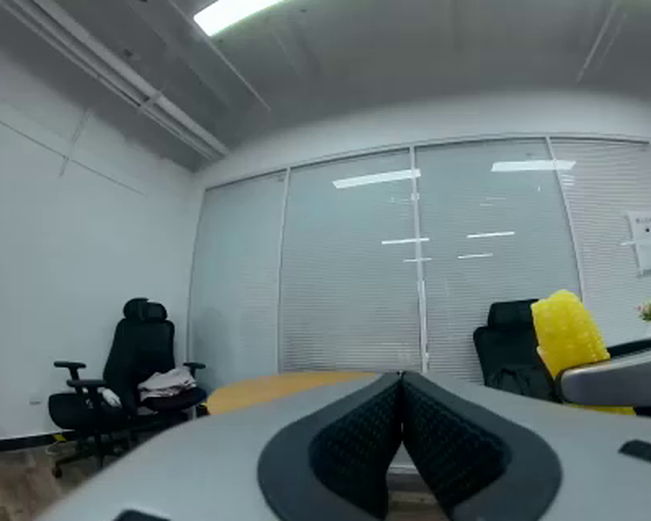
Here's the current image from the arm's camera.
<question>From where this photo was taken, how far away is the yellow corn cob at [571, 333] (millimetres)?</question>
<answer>121</answer>
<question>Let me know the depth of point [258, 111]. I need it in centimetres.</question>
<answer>255.5</answer>
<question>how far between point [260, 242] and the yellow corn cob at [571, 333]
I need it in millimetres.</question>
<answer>2162</answer>
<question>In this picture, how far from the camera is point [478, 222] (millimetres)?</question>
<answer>1381</answer>
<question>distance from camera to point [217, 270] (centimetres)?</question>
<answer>232.4</answer>
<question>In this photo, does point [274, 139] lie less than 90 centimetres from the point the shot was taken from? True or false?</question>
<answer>false</answer>
